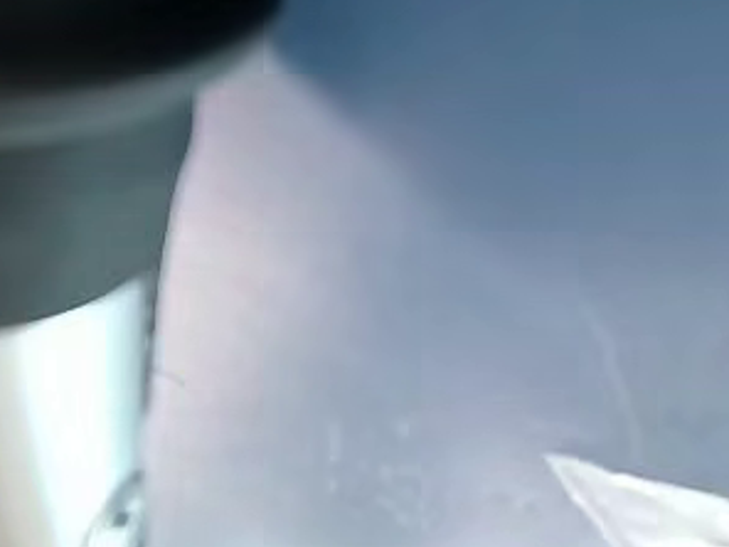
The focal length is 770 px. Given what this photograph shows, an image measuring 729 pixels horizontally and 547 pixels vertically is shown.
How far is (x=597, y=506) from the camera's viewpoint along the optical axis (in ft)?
0.38

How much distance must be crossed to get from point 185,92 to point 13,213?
0.074 ft

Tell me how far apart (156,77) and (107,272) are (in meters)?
0.03

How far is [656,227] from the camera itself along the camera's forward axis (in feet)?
0.30

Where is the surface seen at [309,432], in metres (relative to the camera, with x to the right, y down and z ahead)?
(-0.010, 0.027, 0.136)

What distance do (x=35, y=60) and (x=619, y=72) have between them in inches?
2.24

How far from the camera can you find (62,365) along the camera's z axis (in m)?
0.09

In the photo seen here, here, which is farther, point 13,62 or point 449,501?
point 449,501

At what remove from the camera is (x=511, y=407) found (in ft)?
0.36

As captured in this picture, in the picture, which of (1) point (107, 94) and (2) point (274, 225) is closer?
(1) point (107, 94)

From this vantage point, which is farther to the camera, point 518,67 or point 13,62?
point 518,67

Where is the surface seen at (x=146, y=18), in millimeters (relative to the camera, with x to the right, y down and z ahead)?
(-18, -21, 63)

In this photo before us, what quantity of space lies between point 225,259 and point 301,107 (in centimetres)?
3.4

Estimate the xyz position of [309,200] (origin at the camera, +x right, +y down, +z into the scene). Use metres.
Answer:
(-0.008, -0.010, 0.111)

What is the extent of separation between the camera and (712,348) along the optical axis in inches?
3.64

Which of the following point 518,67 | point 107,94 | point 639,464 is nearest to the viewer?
point 107,94

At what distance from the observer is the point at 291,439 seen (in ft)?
0.46

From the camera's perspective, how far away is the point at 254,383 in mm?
137

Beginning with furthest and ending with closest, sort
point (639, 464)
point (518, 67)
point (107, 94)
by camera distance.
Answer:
point (639, 464) → point (518, 67) → point (107, 94)

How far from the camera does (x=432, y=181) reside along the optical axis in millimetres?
100

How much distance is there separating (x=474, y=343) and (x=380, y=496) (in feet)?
0.16

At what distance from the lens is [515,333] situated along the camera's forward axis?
0.10 metres
